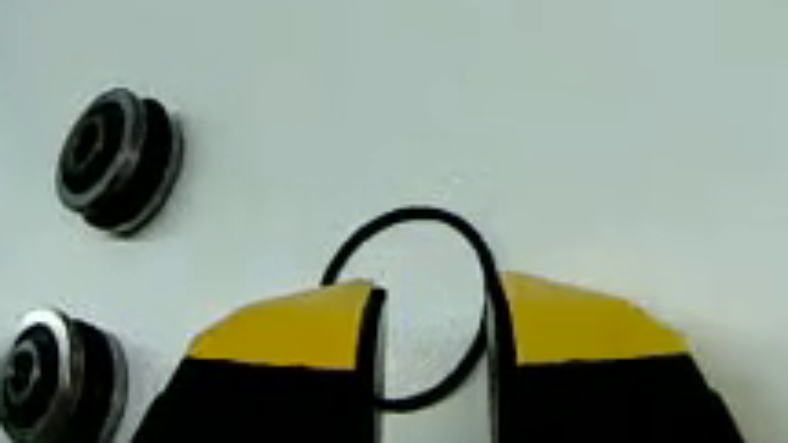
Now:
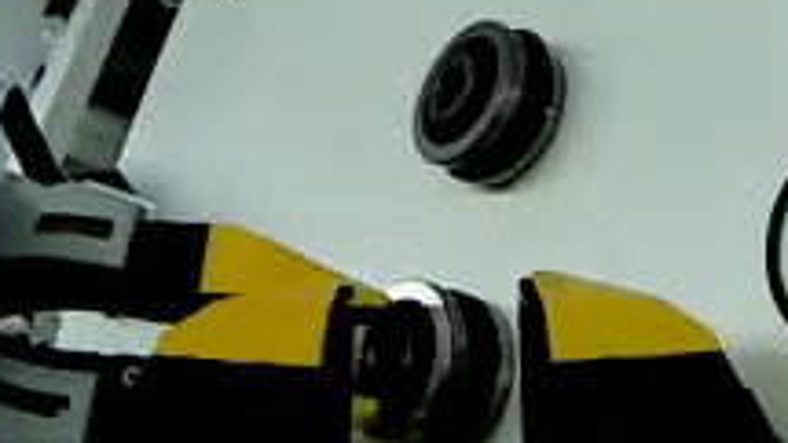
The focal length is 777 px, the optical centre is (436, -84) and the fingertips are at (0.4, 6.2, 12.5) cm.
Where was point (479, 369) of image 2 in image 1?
[93, 391]
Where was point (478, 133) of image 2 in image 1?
[103, 187]
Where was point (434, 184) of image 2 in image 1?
[68, 227]
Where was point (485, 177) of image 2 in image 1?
[111, 225]
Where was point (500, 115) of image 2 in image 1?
[121, 173]
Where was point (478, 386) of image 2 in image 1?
[92, 406]
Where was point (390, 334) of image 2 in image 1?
[24, 354]
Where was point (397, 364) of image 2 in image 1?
[27, 381]
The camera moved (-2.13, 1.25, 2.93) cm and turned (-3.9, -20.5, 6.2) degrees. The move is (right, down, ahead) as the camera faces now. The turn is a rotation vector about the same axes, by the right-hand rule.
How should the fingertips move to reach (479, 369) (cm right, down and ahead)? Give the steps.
Same point in image 1: (93, 391)
Lens distortion: too large to triangulate
Depth ≈ 14.7 cm
Right of the camera ≈ 0.9 cm
Down from the camera ≈ 9.8 cm
From the fingertips = (right, down, depth) − fingertips = (0.9, 9.8, 14.7) − (0.4, 6.2, 12.5) = (0.5, 3.6, 2.2) cm
If I closed now, would that point be between the fingertips? no
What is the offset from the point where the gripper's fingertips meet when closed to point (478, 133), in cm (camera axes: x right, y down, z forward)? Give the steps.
Same point in image 1: (103, 187)
Lens distortion: too large to triangulate
Depth ≈ 18.4 cm
Right of the camera ≈ 1.0 cm
Down from the camera ≈ 5.3 cm
From the fingertips = (right, down, depth) − fingertips = (1.0, 5.3, 18.4) − (0.4, 6.2, 12.5) = (0.6, -0.9, 5.9) cm
If I closed now, would that point be between the fingertips? no
